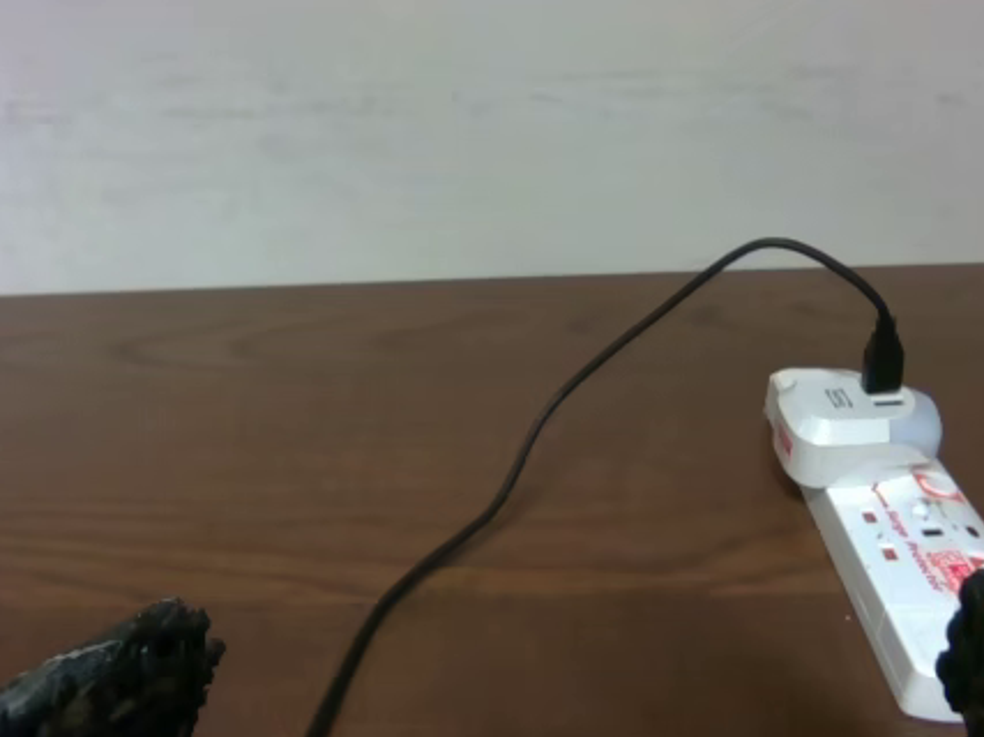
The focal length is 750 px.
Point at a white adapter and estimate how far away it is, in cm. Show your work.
Location: (856, 441)
Edge pixels: (836, 562), (963, 498)
Size in pixels = sqrt((963 - 836)^2 + (562 - 498)^2) = 142 px
Actual size: about 6.6 cm
Distance = focal length * actual size / size in pixels = 750 * 6.6 / 142 = 34.9 cm
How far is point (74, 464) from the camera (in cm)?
42.7
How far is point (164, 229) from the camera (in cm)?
60.3
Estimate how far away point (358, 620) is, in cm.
31.8
